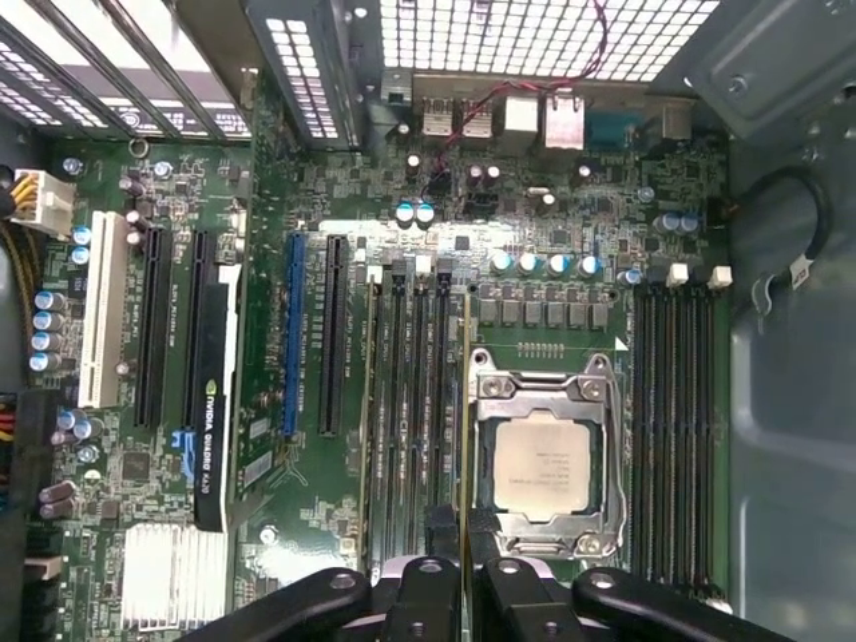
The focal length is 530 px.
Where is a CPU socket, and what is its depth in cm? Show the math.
Position in the image: (549, 427)
Edges: (543, 372), (554, 557)
Size in the image = √((554 − 543)² + (557 − 372)²) = 185 px
Real size ≈ 8.2 cm
Depth = focal length × real size / size in the image = 530 × 8.2 / 185 = 23.5 cm
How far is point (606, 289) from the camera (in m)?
0.249
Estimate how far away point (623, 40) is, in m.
0.191
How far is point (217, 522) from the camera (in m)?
0.171
